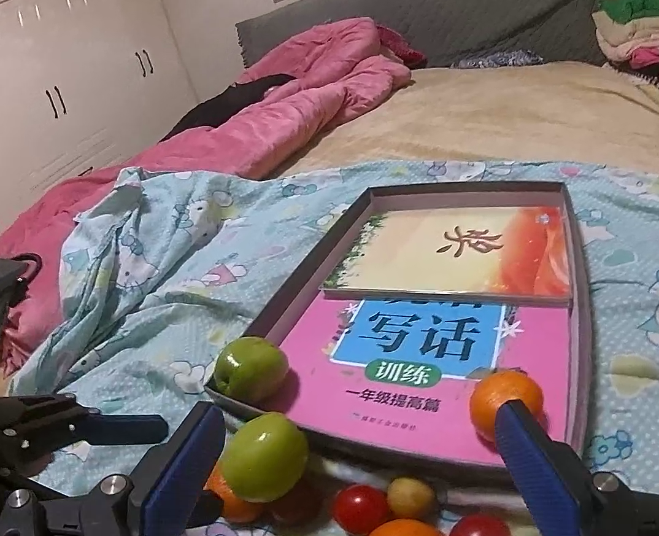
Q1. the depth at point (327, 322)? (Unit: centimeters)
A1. 30.0 cm

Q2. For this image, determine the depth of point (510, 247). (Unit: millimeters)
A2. 292 mm

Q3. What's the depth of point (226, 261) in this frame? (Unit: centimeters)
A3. 43.7 cm

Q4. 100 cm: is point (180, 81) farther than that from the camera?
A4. Yes

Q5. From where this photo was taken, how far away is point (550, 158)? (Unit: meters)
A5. 0.458 m

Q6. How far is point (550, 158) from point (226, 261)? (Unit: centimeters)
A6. 46.1 cm

